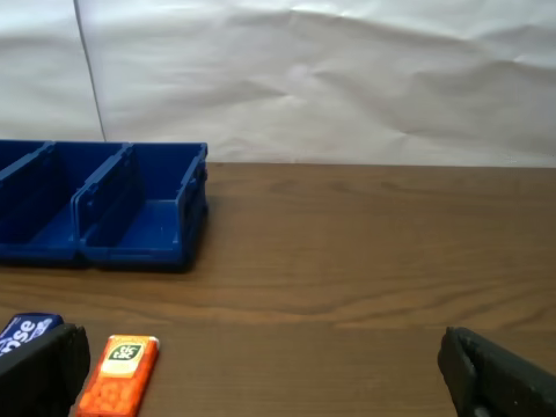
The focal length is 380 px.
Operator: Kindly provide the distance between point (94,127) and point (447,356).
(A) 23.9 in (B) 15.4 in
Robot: (A)
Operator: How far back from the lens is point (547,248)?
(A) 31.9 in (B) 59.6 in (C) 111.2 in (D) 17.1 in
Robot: (D)
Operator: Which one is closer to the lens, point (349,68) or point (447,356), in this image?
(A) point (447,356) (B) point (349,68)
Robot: (A)
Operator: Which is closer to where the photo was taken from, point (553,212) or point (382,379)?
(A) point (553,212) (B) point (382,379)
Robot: (B)
